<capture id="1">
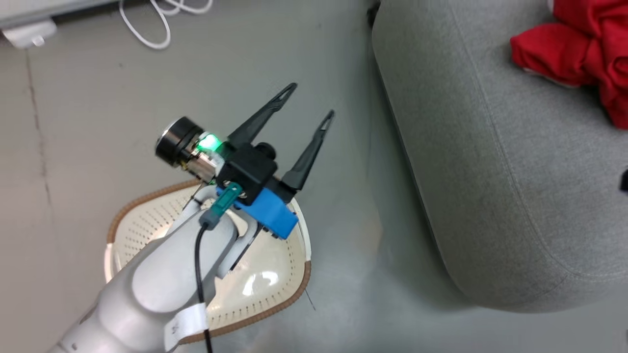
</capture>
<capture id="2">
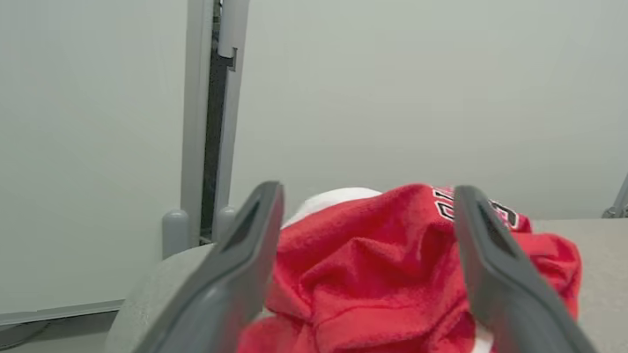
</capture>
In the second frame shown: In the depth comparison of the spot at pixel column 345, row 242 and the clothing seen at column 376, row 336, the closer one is the clothing seen at column 376, row 336.
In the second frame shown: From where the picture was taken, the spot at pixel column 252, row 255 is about 8.5 centimeters away.
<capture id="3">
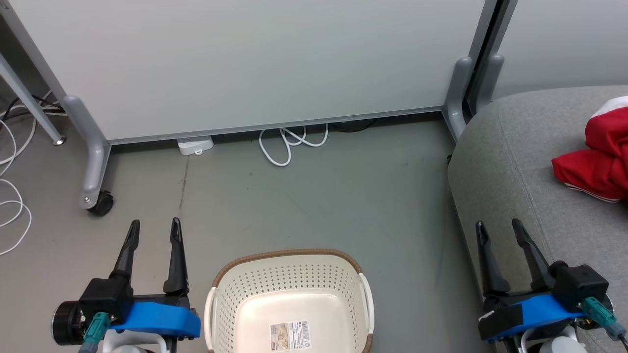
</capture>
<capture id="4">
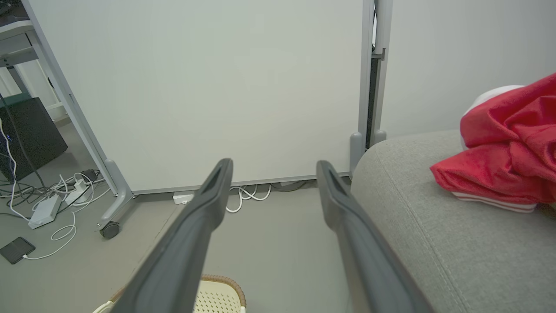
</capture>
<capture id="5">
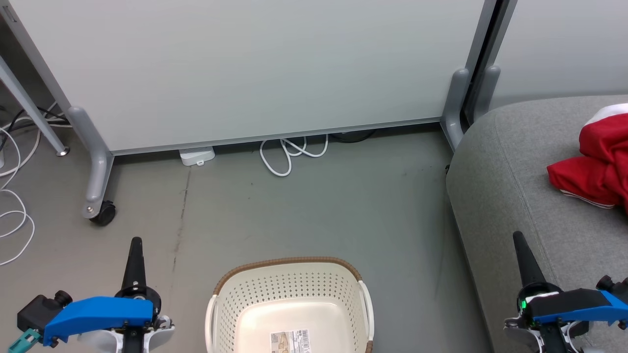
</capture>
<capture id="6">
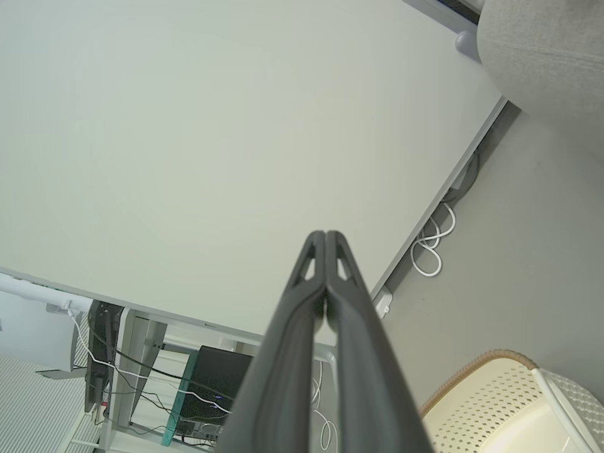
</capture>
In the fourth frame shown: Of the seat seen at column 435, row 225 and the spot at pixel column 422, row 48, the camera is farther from the spot at pixel column 422, row 48.
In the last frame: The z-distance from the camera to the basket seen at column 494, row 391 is 43.8 centimeters.
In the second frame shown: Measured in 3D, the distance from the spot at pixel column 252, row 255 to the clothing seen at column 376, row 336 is 11.4 centimeters.
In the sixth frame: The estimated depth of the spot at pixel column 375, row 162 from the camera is 71.3 centimeters.
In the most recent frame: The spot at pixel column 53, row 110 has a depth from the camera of 64.5 centimeters.
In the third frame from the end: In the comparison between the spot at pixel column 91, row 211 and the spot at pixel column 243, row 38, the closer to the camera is the spot at pixel column 243, row 38.
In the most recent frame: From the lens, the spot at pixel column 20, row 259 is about 84.1 centimeters away.
